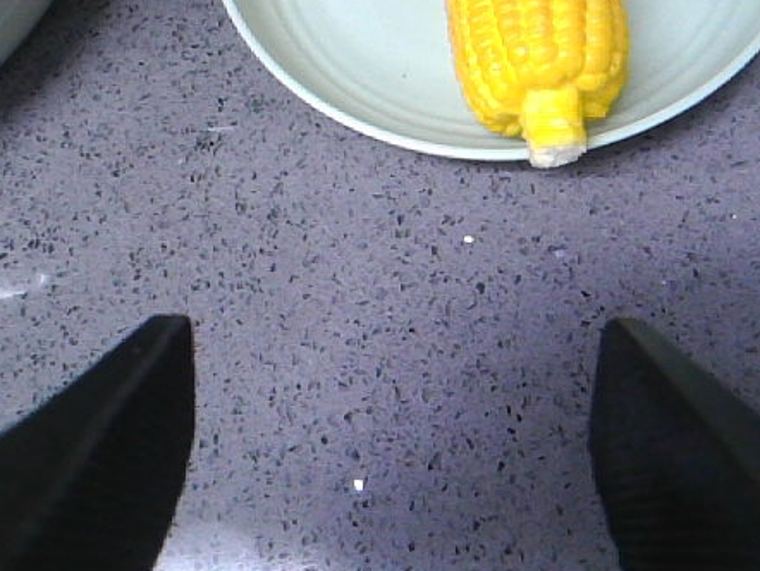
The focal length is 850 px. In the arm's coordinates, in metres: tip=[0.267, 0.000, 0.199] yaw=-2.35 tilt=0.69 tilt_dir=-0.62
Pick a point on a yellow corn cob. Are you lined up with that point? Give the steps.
Yellow corn cob: at (540, 38)
Spot straight below the gripper: (448, 409)
Offset right in the picture ≈ 0.027 m
Offset up in the picture ≈ 0.091 m
Picture right, in the arm's axes = (cos(yaw), sin(yaw)) = (cos(-2.35), sin(-2.35)) = (-0.703, -0.711)
Picture up, in the arm's axes = (-sin(yaw), cos(yaw)) = (0.711, -0.703)
Move = offset right · picture right + offset up · picture up = 0.027 · (-0.703, -0.711) + 0.091 · (0.711, -0.703) = (0.046, -0.083) m
New position = tip + move = (0.267, 0.000) + (0.046, -0.083) = (0.313, -0.083) m
Distance to move = √(0.046² + (-0.083)²) = 0.095 m
Lined up (within 0.02 m)? 0.095 ≥ 0.02, so no
